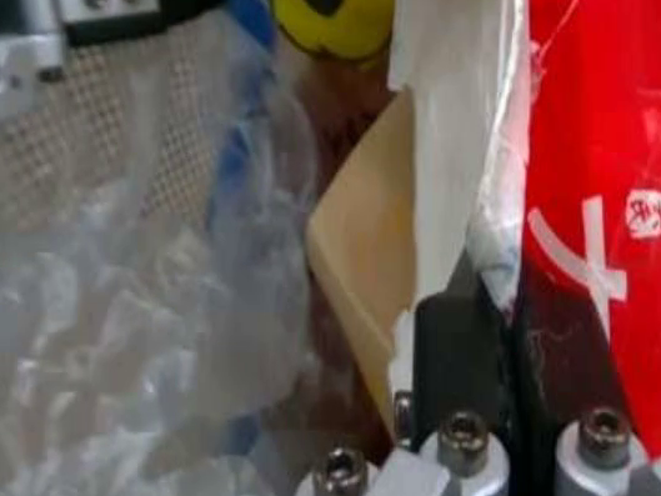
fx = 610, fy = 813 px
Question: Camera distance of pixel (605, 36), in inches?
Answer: 5.4 inches.

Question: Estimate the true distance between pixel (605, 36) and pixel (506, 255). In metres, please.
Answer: 0.055 metres.

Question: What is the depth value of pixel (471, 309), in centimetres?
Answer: 11.4 centimetres.

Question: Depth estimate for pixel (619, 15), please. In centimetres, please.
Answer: 13.8 centimetres.

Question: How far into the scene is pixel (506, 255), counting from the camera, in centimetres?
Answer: 11.4 centimetres.

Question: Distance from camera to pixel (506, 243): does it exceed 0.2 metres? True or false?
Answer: False.

